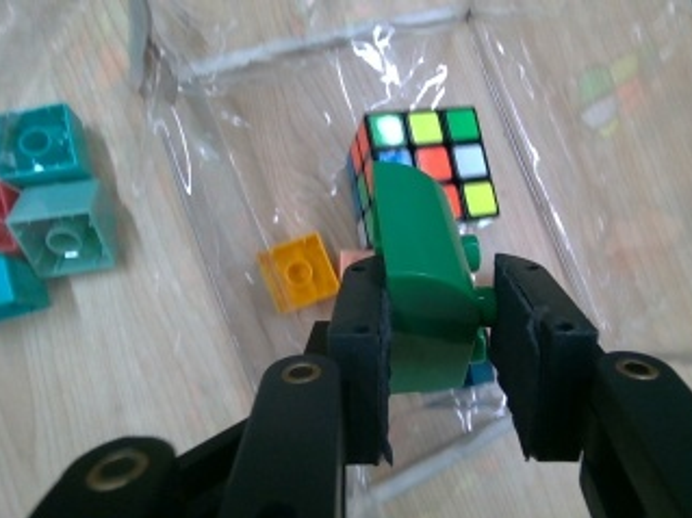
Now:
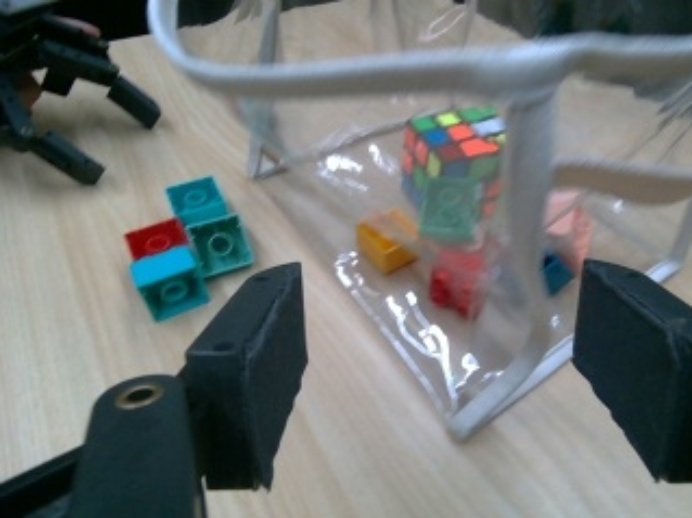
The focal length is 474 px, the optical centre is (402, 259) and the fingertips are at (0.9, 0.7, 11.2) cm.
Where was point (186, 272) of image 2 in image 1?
[0, 305]
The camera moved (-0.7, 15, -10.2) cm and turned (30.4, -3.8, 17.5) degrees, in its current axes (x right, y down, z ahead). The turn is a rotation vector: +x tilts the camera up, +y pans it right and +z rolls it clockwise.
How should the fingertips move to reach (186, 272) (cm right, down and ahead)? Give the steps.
Same point in image 1: (0, 305)
Lens distortion: small
Corrected for the turn = (0, 305) rotated by (-30.4, 3.8, -17.5) degrees = (21, 749)
Parallax in y = 749 - 272 = 477 px
Pixels from centre = 749 - 259 = 490 px
Depth = (focal length * move down - pixels from centre * move ahead) / parallax = (474 * 15 - 490 * (-10.2)) / 477 = (7110 - (-4998)) / 477 = 12108 / 477 = 25.4 cm
Right of the camera = (x - centre x) * depth / focal length = (186 - 402) * 25.4 / 474 = -11.6 cm
Down from the camera = (y - centre y) * depth / focal length = (272 - 259) * 25.4 / 474 = 0.7 cm
From the fingertips = (right, down, depth) - fingertips = (-11.6, 0.7, 25.4) - (0.9, 0.7, 11.2) = (-12.5, 0.0, 14.2) cm
Between the fingers? no
